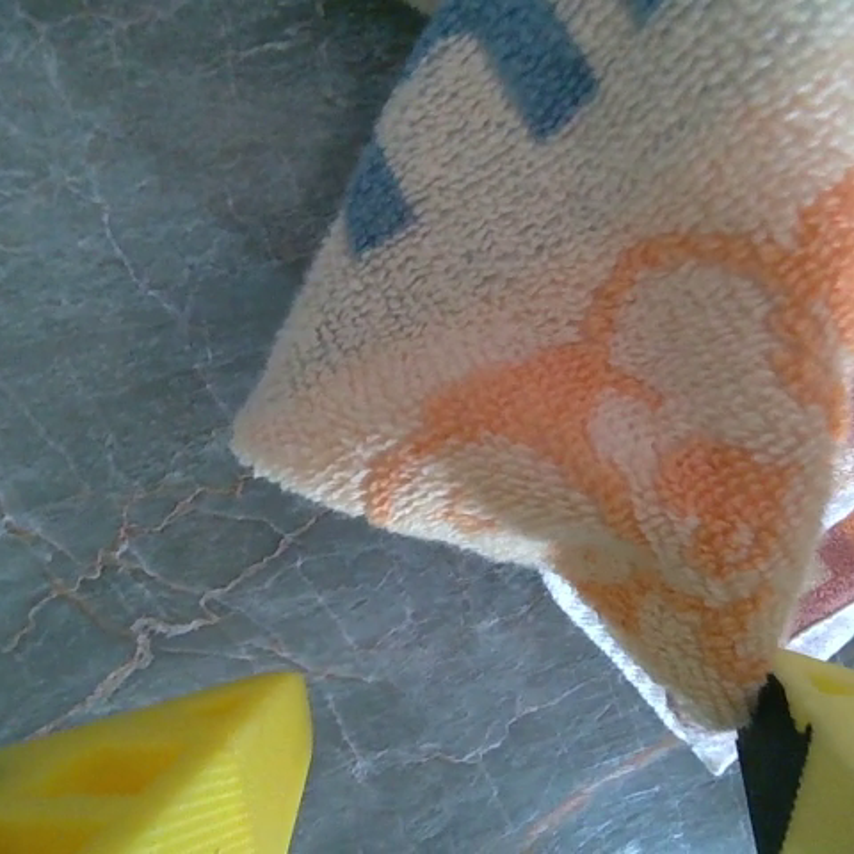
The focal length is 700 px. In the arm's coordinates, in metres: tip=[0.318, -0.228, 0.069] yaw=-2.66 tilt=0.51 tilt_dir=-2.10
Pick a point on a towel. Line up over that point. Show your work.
Towel: pixel (684, 319)
Going straight down, the gripper lands at: (406, 554)
Offset right in the image ≈ 0.021 m
Offset up in the image ≈ 0.048 m
Image right, in the arm's axes = (cos(yaw), sin(yaw)) = (cos(-2.66), sin(-2.66)) = (-0.886, -0.463)
Image up, in the arm's axes = (-sin(yaw), cos(yaw)) = (0.463, -0.886)
Move = offset right × image right + offset up × image up = 0.021 × (-0.886, -0.463) + 0.048 × (0.463, -0.886) = (0.004, -0.052) m
Goal = tip + move = (0.318, -0.228) + (0.004, -0.052) = (0.322, -0.280) m
Length of the move = √(0.004² + (-0.052)²) = 0.052 m
Lined up before the move (within 0.02 m)? 0.052 ≥ 0.02, so no
